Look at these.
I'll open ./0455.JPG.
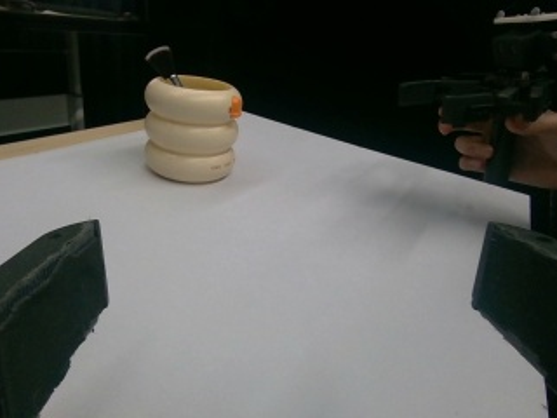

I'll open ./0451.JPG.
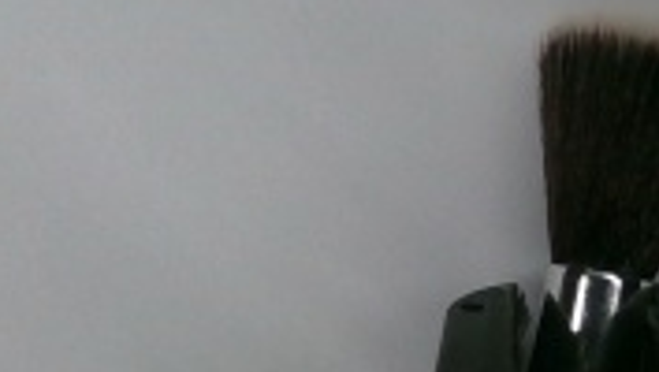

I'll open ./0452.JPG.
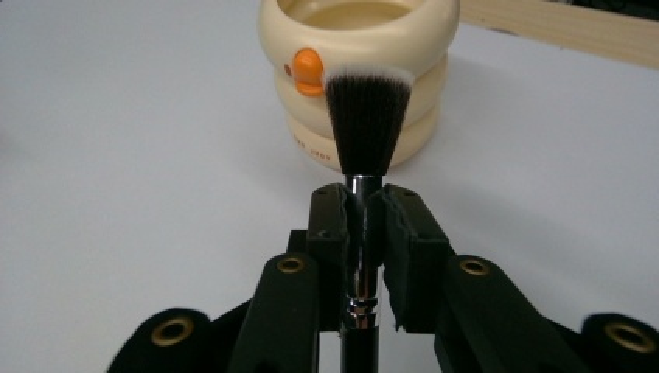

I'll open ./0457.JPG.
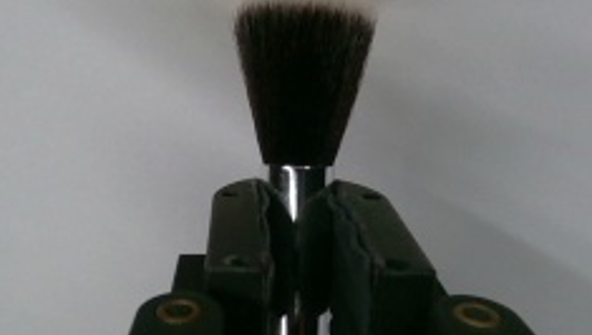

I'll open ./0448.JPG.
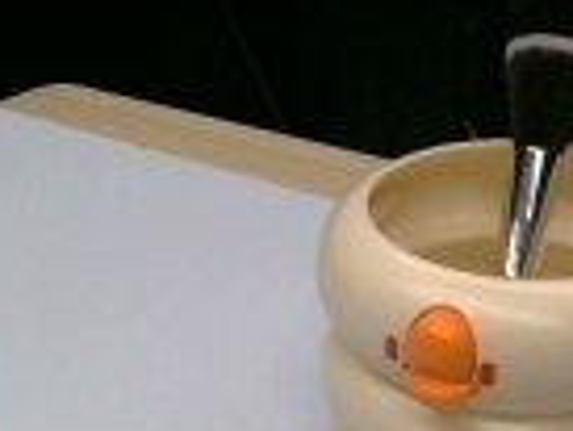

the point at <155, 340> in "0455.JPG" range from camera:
22 cm
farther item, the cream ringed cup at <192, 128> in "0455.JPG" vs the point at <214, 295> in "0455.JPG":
the cream ringed cup at <192, 128> in "0455.JPG"
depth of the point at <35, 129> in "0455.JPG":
154 cm
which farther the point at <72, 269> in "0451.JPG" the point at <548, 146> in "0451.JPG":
the point at <72, 269> in "0451.JPG"
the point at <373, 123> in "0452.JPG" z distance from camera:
8 cm
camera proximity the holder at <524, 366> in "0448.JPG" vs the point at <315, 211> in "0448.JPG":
the holder at <524, 366> in "0448.JPG"
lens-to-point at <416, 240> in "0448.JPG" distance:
27 cm
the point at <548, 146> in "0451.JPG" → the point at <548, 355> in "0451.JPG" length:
2 cm
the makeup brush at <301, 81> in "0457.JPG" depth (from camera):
8 cm
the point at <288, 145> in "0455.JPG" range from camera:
58 cm
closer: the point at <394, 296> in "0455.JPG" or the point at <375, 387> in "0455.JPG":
the point at <375, 387> in "0455.JPG"
